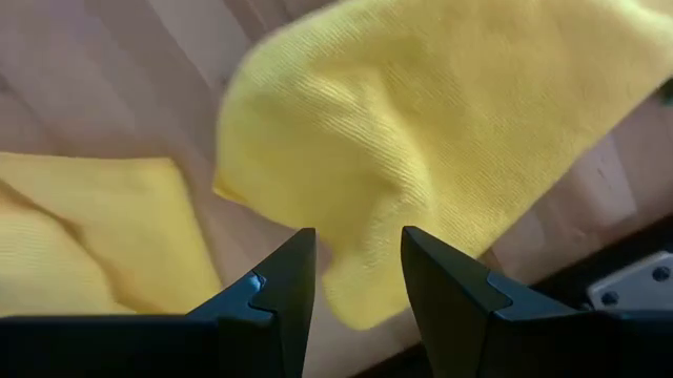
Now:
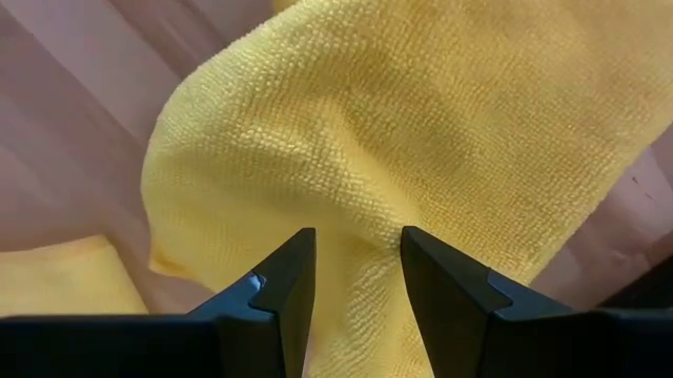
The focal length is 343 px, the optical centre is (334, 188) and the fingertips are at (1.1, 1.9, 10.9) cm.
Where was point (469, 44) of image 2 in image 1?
[480, 41]
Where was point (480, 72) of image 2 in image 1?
[486, 64]
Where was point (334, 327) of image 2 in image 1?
[352, 246]
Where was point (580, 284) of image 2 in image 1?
[544, 251]
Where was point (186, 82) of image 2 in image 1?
[269, 41]
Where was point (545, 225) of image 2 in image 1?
[520, 189]
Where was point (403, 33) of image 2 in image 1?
[435, 26]
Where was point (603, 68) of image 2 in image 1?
[577, 74]
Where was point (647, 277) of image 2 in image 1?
[597, 253]
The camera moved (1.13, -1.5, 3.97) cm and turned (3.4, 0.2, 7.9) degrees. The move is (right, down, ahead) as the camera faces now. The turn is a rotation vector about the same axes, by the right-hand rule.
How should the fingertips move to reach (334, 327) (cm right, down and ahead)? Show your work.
Same point in image 1: (352, 246)
Lens distortion: small
Without the rotation = (352, 246) rotated by (-3.4, -0.2, -7.9) degrees = (360, 264)
Parallax in y = 264 − 327 = -63 px
Pixels from centre = 264 − 188 = 76 px
Depth = (focal length × move down − pixels from centre × move ahead) / parallax = (343 × (-1.5) − 76 × 3.97) / (-63) = (-514.5 − 301.72) / (-63) = -816.22 / (-63) = 13.0 cm
Right of the camera = (x − centre x) × depth / focal length = (334 − 334) × 13.0 / 343 = 0.0 cm
Down from the camera = (y − centre y) × depth / focal length = (327 − 188) × 13.0 / 343 = 5.3 cm
Offset = (right, down, depth) − fingertips = (0.0, 5.3, 13.0) − (1.1, 1.9, 10.9) = (-1.1, 3.4, 2.1) cm
Between the fingers? no
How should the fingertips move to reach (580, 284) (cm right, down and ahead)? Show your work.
Same point in image 1: (544, 251)
Lens distortion: small
Without the rotation = (544, 251) rotated by (-3.4, -0.2, -7.9) degrees = (553, 242)
Parallax in y = 242 − 284 = -42 px
Pixels from centre = 242 − 188 = 54 px
Depth = (focal length × move down − pixels from centre × move ahead) / parallax = (343 × (-1.5) − 54 × 3.97) / (-42) = (-514.5 − 214.38) / (-42) = -728.88 / (-42) = 17.4 cm
Right of the camera ≈ 12.7 cm
Down from the camera ≈ 4.9 cm
Offset = (right, down, depth) − fingertips = (12.7, 4.9, 17.4) − (1.1, 1.9, 10.9) = (11.6, 3.0, 6.5) cm
Between the fingers? no
